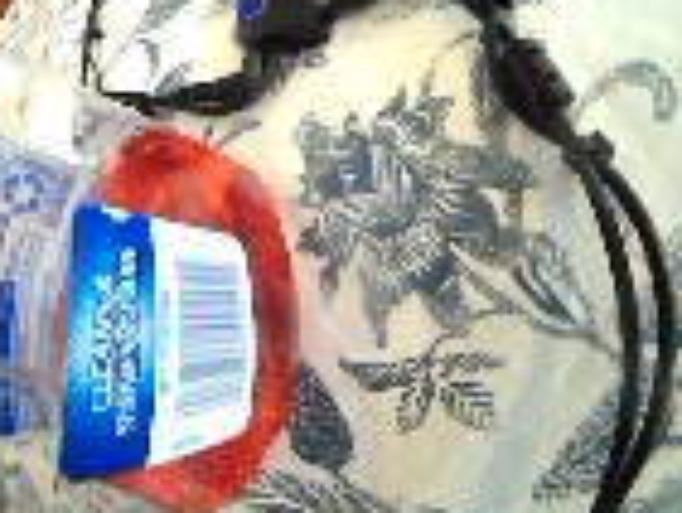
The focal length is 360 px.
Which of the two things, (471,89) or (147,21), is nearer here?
(471,89)

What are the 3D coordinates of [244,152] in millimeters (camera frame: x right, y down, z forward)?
(-37, -40, 136)

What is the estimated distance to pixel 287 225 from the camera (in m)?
0.129

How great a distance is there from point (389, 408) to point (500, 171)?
77 mm

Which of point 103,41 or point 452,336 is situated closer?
point 452,336

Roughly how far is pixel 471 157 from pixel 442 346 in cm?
5.5

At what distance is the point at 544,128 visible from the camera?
3.76 inches

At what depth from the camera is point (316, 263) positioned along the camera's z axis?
4.95 inches

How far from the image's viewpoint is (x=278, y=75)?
13.2cm

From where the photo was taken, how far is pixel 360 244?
4.77 inches

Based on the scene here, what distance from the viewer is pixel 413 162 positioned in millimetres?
115

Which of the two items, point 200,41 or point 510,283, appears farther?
point 200,41

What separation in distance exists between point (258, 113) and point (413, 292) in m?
0.087

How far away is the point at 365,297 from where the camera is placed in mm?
121

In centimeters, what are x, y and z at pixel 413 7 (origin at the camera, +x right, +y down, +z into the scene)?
(3.2, -8.6, 11.4)

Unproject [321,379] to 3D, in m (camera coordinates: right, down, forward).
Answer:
(-0.005, 0.041, 0.125)

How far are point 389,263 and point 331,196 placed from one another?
2.9 cm

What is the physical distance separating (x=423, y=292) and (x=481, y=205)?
3.0cm

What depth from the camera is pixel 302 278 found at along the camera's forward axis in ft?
0.418

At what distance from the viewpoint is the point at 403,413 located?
0.380 feet
